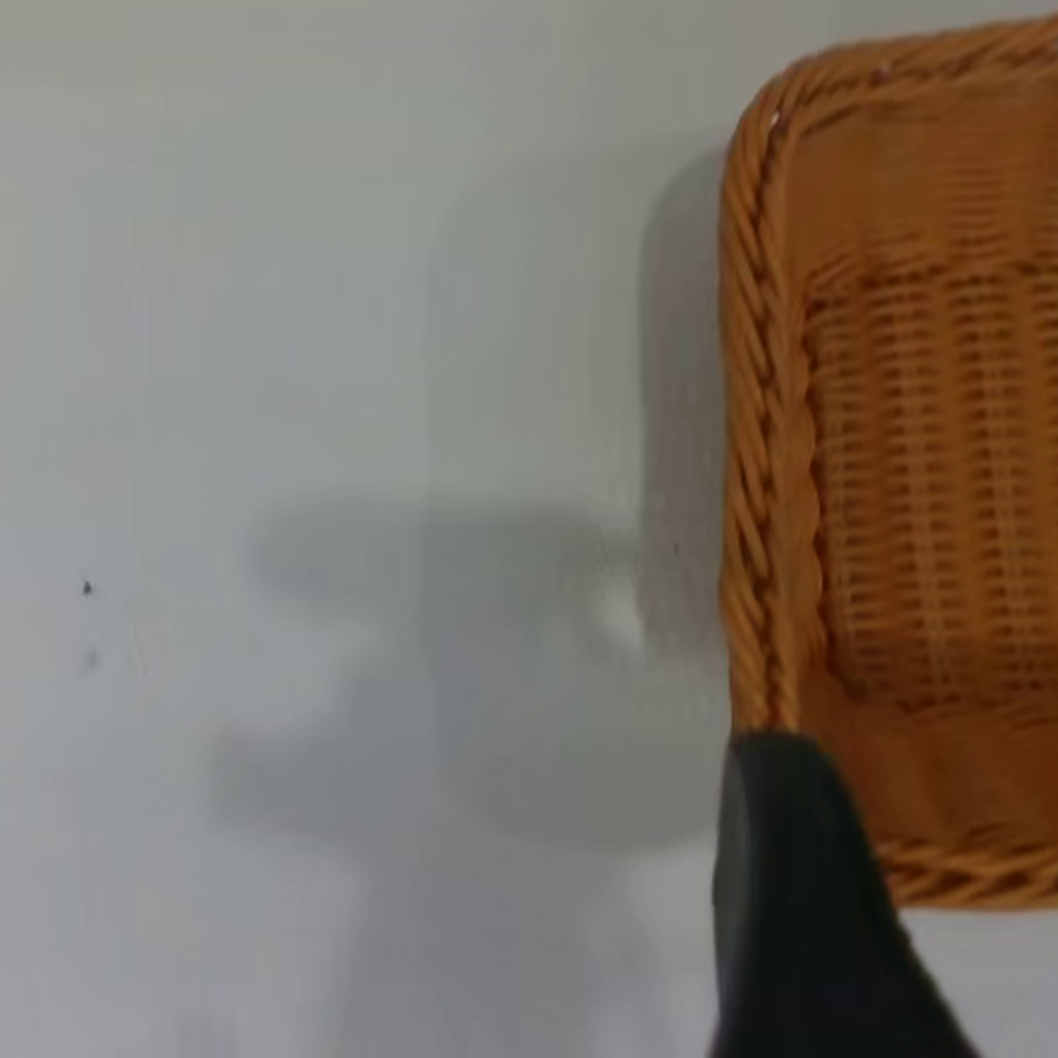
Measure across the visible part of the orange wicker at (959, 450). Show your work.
Real size: about 20.3 cm
Edge pixels: (959, 32), (959, 904)
Size in pixels = 904 - 32 = 872 px
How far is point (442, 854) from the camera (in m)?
0.421
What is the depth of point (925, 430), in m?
0.417
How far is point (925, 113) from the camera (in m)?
0.366
